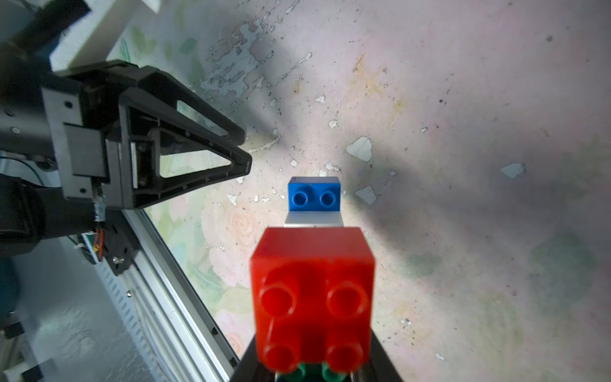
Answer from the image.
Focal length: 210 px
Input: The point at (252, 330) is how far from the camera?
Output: 23.3 centimeters
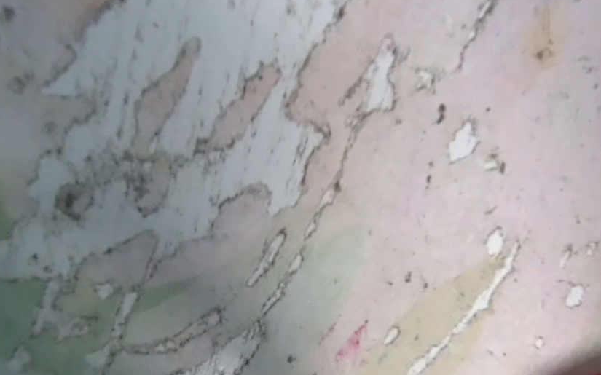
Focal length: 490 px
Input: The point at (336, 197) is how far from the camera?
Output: 10.3 centimeters
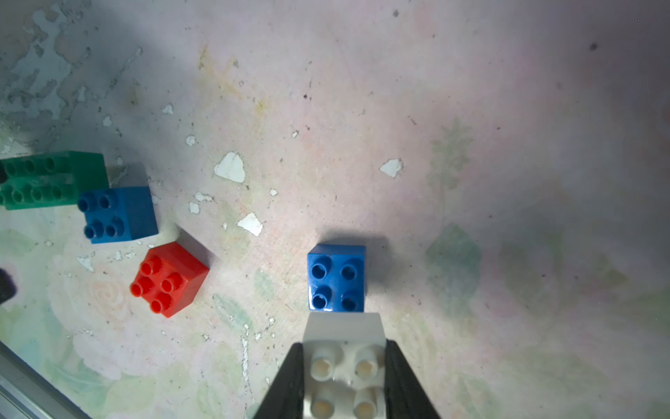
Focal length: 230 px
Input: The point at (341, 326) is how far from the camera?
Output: 9.3 centimeters
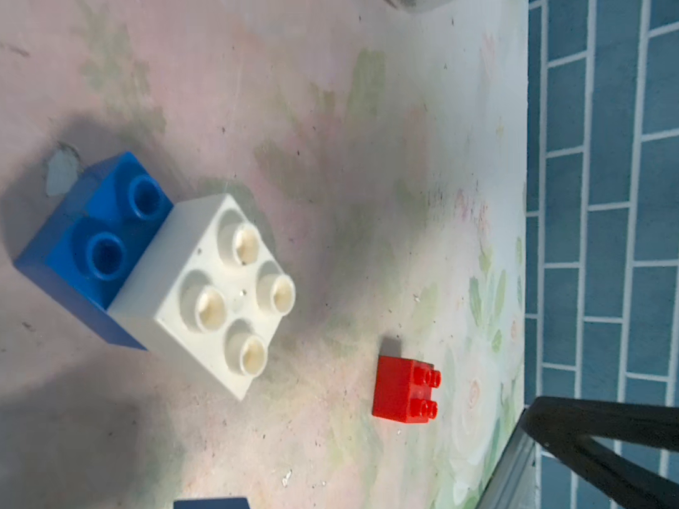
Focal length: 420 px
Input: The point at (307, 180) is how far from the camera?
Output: 17.9 centimeters
